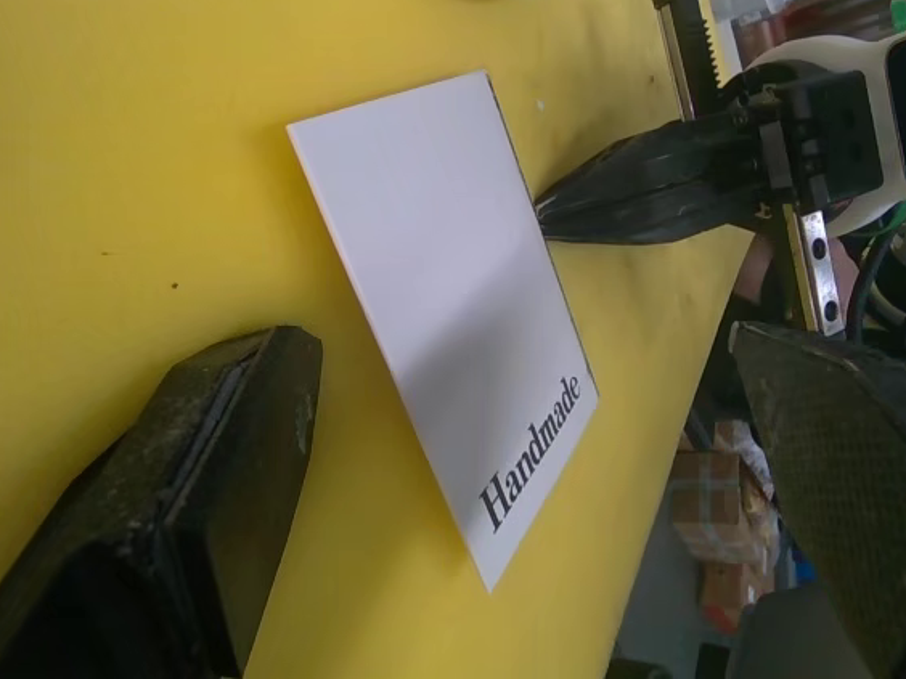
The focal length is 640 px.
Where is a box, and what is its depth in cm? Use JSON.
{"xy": [436, 260], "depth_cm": 11.0}
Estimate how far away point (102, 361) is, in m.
0.076
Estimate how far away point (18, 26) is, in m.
0.072
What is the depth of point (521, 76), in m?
0.169
